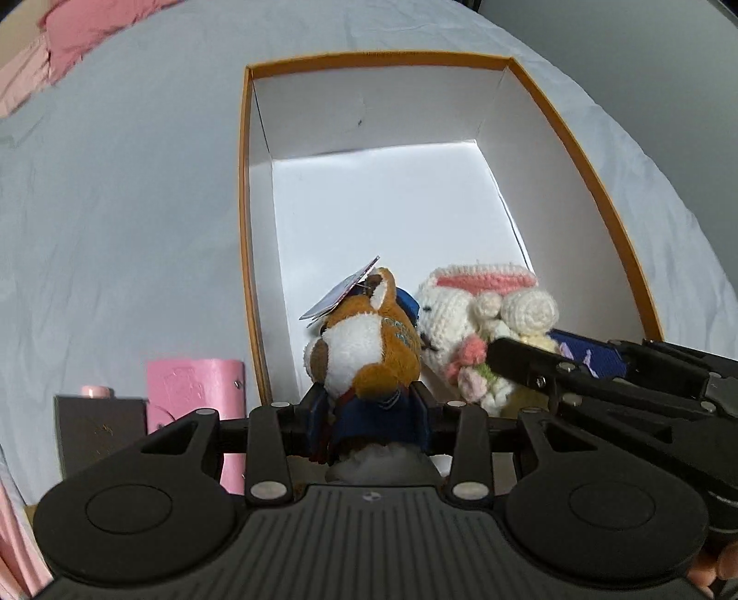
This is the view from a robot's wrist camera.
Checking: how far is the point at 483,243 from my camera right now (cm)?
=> The depth is 28.6 centimeters.
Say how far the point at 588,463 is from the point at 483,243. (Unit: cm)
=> Around 24.9 centimeters, point to point.
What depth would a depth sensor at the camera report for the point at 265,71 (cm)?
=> Around 19.0 centimeters.
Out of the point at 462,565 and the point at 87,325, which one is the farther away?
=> I'd go with the point at 87,325.
